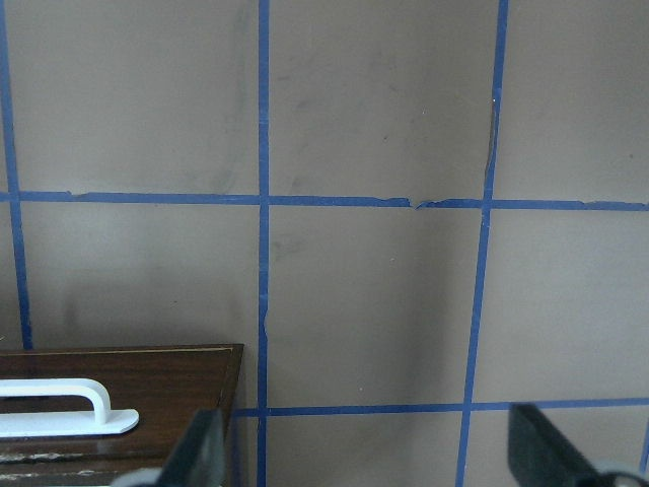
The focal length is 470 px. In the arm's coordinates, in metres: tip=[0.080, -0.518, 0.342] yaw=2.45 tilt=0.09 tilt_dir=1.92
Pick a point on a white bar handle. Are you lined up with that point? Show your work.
White bar handle: pixel (12, 388)
Where the gripper would land: (313, 254)
Gap right in the picture ≈ -0.224 m
Gap up in the picture ≈ -0.063 m
Picture right, in the arm's axes = (cos(yaw), sin(yaw)) = (cos(2.45), sin(2.45)) = (-0.770, 0.638)
Picture up, in the arm's axes = (-sin(yaw), cos(yaw)) = (-0.638, -0.770)
Move = gap right × picture right + gap up × picture up = -0.224 × (-0.770, 0.638) + (-0.063) × (-0.638, -0.770) = (0.213, -0.094) m
Target = tip + move = (0.080, -0.518) + (0.213, -0.094) = (0.293, -0.612) m
Length of the move = √(0.213² + (-0.094)²) = 0.233 m
Lined up (within 0.02 m)? 0.233 ≥ 0.02, so no
